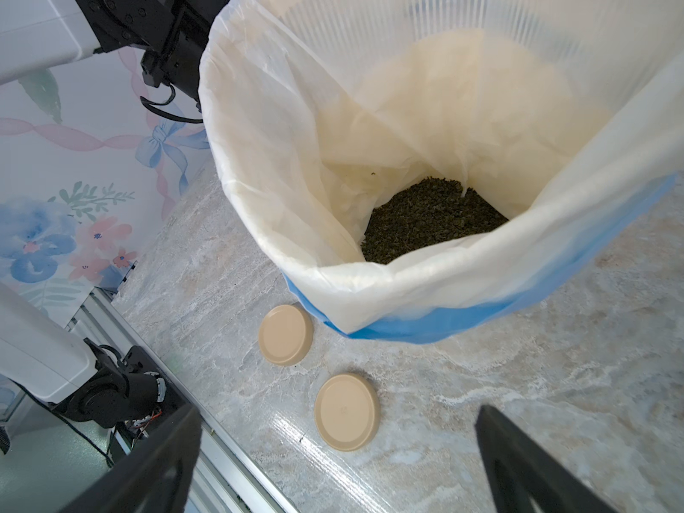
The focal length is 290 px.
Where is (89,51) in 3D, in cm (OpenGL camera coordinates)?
(-21.6, 16.4, -24.6)

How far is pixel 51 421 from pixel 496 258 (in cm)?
77.3

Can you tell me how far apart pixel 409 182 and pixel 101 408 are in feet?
1.680

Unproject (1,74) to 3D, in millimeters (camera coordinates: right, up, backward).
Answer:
(-257, 129, -217)

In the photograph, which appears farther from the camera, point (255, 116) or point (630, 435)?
point (630, 435)

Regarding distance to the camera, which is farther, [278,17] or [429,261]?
[278,17]

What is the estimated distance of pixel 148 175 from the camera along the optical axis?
2.102ft

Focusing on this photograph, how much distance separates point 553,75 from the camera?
0.224m

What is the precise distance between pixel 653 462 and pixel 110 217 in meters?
0.889

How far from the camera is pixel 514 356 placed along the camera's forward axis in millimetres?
335

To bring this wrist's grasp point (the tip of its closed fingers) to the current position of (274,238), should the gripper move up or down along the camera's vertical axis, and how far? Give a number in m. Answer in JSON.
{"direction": "up", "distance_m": 0.058}

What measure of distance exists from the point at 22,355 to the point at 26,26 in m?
0.290

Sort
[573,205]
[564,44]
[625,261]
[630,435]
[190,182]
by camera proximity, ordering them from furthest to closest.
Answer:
1. [190,182]
2. [625,261]
3. [630,435]
4. [564,44]
5. [573,205]

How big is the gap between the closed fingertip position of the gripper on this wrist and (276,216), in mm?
98

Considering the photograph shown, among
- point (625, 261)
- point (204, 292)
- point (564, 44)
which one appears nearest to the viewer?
point (564, 44)

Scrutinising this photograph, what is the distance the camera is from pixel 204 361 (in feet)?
1.540

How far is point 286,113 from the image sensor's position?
25.0cm

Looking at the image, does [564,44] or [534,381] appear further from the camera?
[534,381]

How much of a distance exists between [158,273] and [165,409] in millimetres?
247

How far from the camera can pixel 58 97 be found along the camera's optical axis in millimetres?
483

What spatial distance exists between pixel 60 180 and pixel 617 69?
30.05 inches

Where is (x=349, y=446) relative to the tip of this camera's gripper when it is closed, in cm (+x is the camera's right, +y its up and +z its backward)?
(0.9, -16.6, -25.6)

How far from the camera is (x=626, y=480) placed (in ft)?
0.890

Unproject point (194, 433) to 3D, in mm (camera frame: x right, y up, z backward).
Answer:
(-47, -52, -91)

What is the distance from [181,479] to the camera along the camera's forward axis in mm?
84

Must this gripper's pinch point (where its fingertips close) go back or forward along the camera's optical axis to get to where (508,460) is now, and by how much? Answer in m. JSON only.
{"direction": "back", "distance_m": 0.018}

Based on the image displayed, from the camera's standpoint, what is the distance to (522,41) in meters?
0.236
